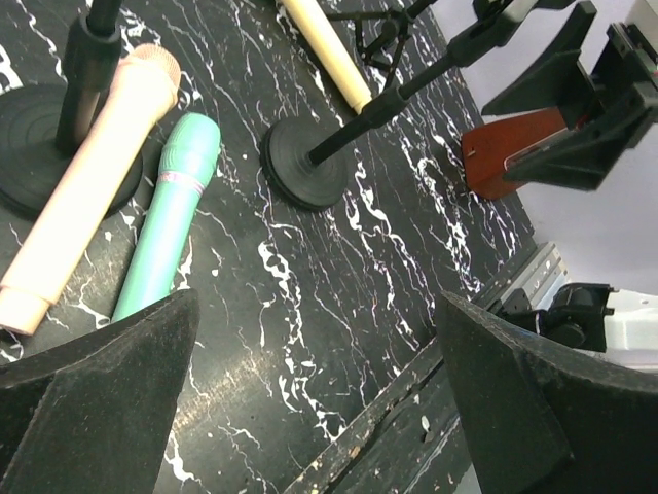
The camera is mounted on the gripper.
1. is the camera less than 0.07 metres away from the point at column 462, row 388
No
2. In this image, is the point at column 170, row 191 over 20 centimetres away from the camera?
Yes
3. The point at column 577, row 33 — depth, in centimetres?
35.0 centimetres
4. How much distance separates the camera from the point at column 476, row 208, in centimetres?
66.0 centimetres
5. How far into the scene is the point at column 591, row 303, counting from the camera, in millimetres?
507 millimetres
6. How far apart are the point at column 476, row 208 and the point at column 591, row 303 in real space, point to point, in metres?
0.223 metres
